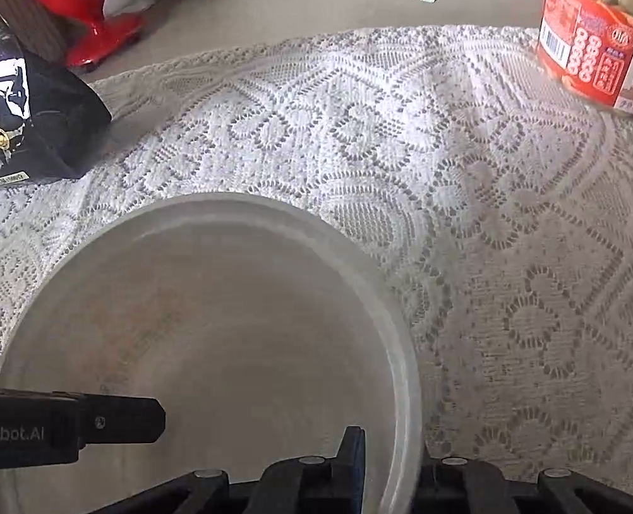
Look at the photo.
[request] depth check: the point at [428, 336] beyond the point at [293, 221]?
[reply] yes
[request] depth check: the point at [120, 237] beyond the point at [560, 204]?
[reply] no
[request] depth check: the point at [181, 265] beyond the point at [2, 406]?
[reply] yes
